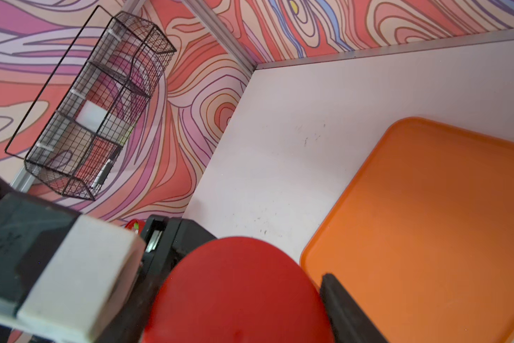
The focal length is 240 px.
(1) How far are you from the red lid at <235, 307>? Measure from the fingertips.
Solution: 1.8cm
